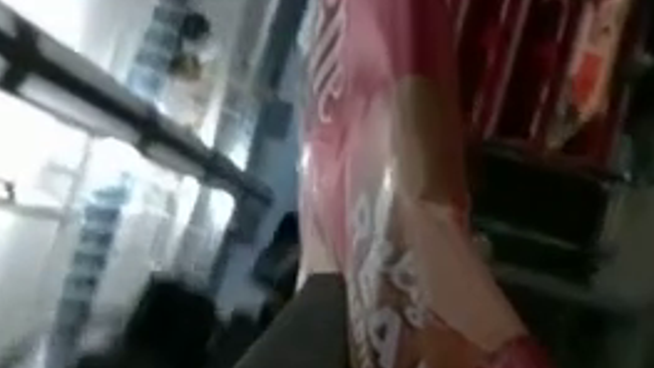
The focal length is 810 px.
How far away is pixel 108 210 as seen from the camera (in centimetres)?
409.8

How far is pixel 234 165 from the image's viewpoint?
4.58 metres

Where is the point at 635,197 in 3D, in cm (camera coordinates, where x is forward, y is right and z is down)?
(407.7, 151.4, 6.5)

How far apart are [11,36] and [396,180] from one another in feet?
6.87

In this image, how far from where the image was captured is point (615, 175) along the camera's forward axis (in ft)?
13.31

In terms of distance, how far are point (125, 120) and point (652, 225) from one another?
2407 millimetres

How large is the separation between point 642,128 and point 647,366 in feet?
3.29

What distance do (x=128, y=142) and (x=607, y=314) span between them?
2.04 meters

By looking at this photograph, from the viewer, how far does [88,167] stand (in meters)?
4.05

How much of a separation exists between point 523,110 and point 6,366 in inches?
115.42

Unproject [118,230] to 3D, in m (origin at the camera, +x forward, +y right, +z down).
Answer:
(4.136, -1.093, 0.238)

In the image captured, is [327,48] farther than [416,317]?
Yes

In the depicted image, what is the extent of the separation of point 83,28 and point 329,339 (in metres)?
3.94

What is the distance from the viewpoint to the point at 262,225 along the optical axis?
484.5cm

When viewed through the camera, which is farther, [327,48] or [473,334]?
[327,48]

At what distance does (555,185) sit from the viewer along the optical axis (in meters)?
4.18

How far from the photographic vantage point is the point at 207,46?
4.71 m

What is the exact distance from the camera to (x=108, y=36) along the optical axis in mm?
4029

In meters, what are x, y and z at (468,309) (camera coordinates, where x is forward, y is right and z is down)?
(0.070, 0.012, 0.011)

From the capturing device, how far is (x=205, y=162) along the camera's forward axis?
3.93 metres
